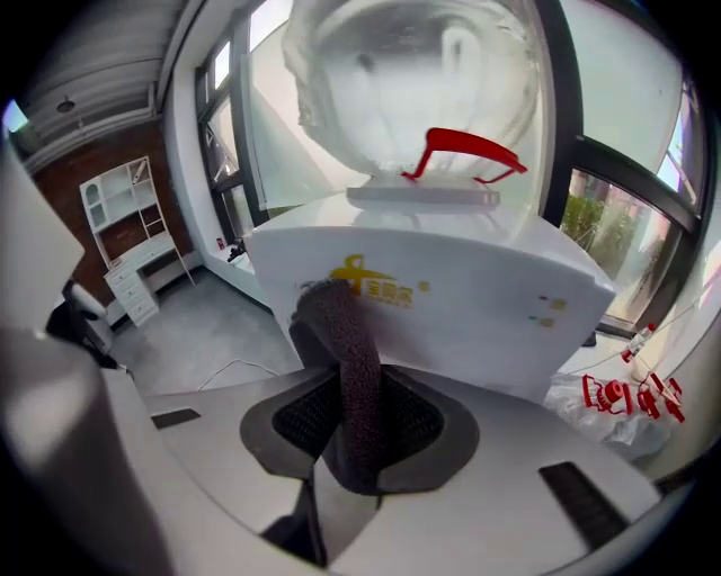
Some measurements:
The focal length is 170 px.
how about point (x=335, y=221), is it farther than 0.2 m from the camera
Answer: nope
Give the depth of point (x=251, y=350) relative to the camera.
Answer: ~0.984 m
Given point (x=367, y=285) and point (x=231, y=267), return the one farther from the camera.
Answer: point (x=231, y=267)
